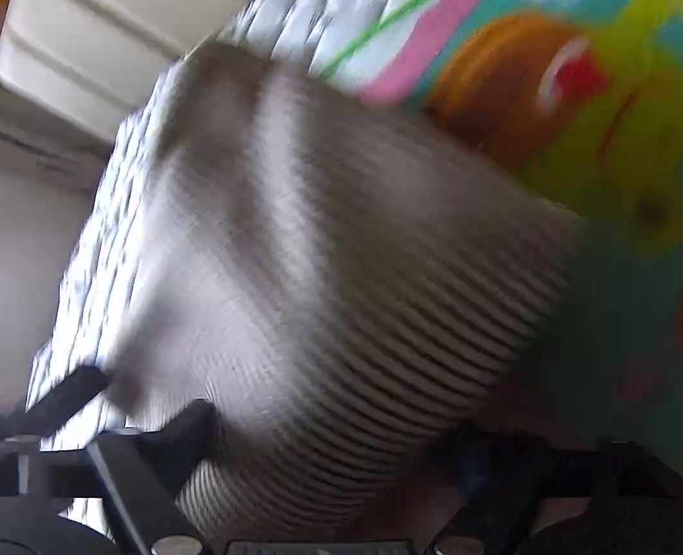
* **the surface at 35,341 range from camera:** 136.2 cm
* **straight-line distance the surface at 541,284 to the surface at 430,47:** 16.8 cm
* **the surface at 670,46 depth estimate:** 12.8 cm
